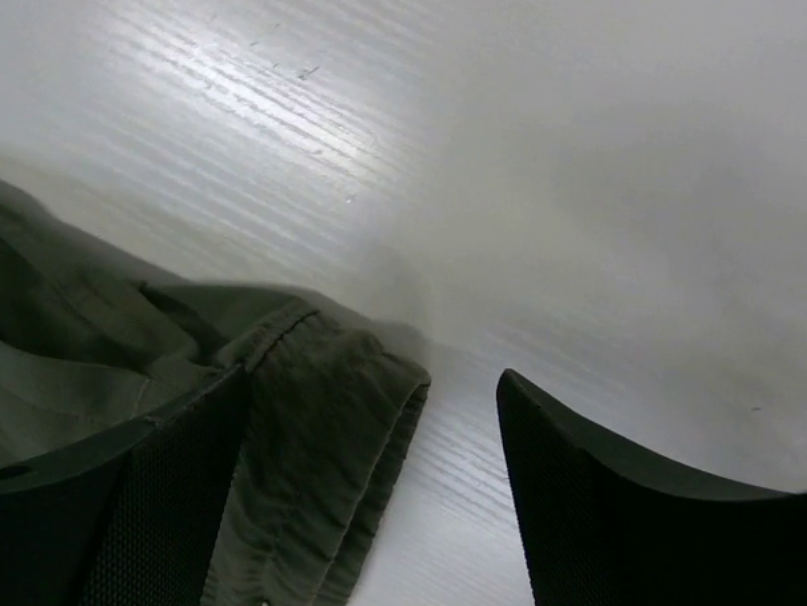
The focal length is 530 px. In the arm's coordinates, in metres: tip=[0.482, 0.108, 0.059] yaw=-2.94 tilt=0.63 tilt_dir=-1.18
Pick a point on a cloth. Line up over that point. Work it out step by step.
Cloth: at (70, 349)
Going straight down, the gripper lands at: (393, 333)
Error right in the picture ~ -0.113 m
Error up in the picture ~ -0.003 m
Picture right, in the arm's axes = (cos(yaw), sin(yaw)) = (cos(-2.94), sin(-2.94)) = (-0.980, -0.200)
Picture up, in the arm's axes = (-sin(yaw), cos(yaw)) = (0.200, -0.980)
Move = error right * picture right + error up * picture up = -0.113 * (-0.980, -0.200) + (-0.003) * (0.200, -0.980) = (0.110, 0.026) m
Target = tip + move = (0.482, 0.108) + (0.110, 0.026) = (0.592, 0.134) m
Length of the move = sqrt(0.110**2 + 0.026**2) = 0.113 m
Lined up before the move (within 0.02 m)? 0.113 >= 0.02, so no
